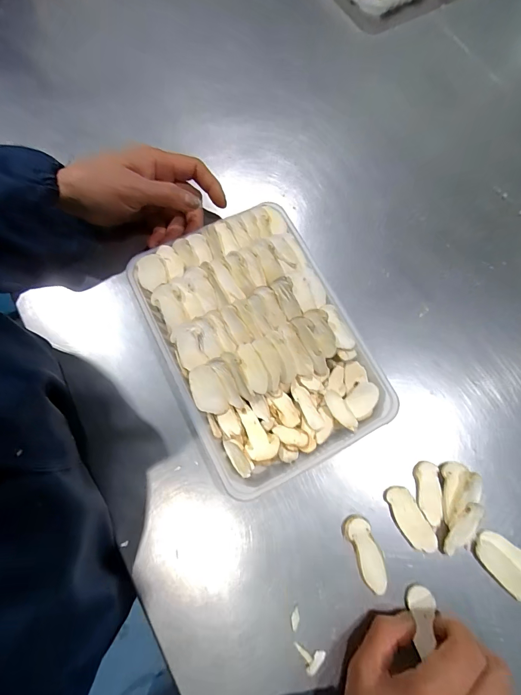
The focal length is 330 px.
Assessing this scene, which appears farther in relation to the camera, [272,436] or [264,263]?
[264,263]

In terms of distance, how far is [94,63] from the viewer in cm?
51.5

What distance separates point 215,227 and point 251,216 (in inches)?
1.40

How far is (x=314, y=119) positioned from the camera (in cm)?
62.0

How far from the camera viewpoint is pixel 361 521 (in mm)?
276

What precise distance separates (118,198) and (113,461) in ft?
0.74

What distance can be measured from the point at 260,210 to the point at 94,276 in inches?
6.90

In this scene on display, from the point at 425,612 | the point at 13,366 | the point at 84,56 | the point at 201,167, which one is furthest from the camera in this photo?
the point at 84,56

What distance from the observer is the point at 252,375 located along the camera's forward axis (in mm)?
281

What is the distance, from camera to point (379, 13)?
16.23 inches

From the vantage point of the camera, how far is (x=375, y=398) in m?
0.28

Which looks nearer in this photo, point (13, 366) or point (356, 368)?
point (13, 366)

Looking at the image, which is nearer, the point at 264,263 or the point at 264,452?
the point at 264,452

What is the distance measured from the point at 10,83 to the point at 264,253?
0.37 m

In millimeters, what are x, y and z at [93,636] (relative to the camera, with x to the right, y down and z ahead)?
(-108, 187, 216)

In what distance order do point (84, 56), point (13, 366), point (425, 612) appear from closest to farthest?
point (13, 366) < point (425, 612) < point (84, 56)

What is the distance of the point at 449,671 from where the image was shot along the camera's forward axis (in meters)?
0.21

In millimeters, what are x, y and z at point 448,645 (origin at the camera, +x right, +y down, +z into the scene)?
(126, 200, 224)

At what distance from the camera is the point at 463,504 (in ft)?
0.89

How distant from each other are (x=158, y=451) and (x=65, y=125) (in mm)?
373

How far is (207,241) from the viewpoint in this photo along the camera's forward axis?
0.31m

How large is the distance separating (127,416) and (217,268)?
15.8 centimetres

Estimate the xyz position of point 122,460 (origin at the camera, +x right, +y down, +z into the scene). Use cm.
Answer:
(-12.0, 9.9, 29.2)
